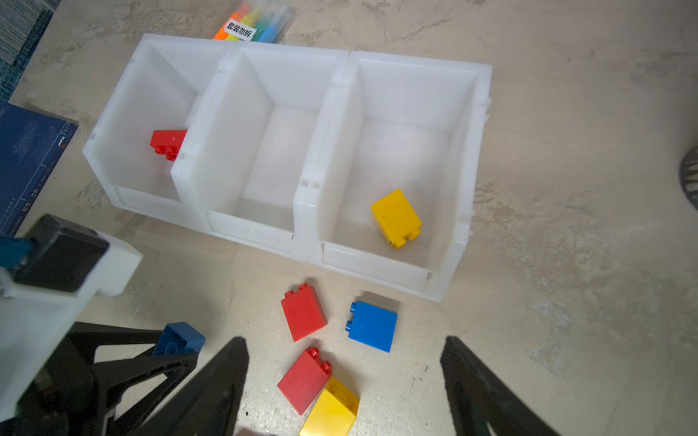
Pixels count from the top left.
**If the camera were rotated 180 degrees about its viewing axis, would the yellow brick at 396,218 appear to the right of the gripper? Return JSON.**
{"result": "no"}

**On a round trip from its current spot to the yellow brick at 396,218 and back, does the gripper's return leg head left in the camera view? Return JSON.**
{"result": "yes"}

